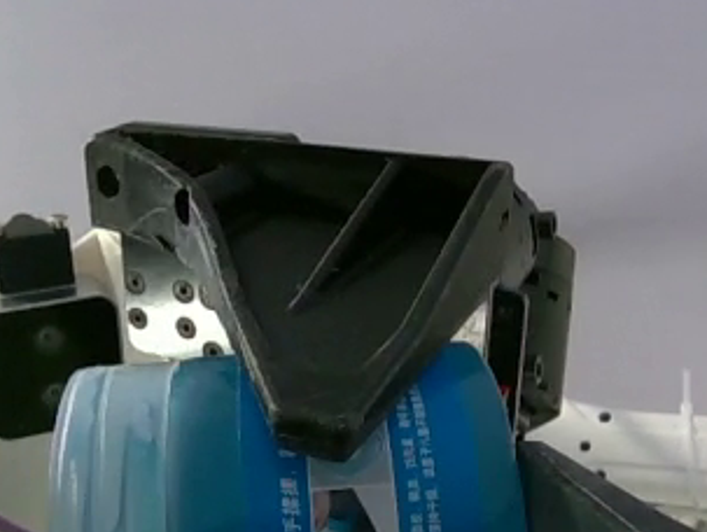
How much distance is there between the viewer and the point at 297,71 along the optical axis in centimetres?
72.7

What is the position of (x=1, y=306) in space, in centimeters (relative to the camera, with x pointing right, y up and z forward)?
(-10.1, -1.2, 25.4)

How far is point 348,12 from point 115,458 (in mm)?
610

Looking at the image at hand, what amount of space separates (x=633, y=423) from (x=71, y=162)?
1.642 ft

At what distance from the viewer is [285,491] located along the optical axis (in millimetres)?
129

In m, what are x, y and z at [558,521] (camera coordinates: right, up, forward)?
(0.027, -0.034, 0.123)

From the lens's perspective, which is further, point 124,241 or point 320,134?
point 320,134

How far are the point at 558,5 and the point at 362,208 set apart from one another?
56.4 centimetres

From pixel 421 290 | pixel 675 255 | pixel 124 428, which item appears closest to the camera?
pixel 124 428

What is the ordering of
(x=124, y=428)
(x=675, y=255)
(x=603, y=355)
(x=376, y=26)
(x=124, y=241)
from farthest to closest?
(x=603, y=355), (x=675, y=255), (x=376, y=26), (x=124, y=241), (x=124, y=428)

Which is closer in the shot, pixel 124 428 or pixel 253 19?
pixel 124 428

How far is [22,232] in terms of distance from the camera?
0.855ft

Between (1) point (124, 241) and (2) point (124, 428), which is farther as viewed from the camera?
(1) point (124, 241)

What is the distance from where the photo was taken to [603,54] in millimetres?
705

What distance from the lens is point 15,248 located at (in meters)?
0.255

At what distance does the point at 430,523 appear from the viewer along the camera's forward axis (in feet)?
0.423

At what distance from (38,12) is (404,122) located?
30.1 centimetres

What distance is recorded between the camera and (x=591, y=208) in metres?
0.765

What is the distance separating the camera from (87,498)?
0.429ft

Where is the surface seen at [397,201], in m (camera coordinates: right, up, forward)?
(0.008, 0.012, 0.184)

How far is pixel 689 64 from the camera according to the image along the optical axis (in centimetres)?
70.4

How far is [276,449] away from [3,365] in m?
0.153

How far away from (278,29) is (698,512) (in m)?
0.448
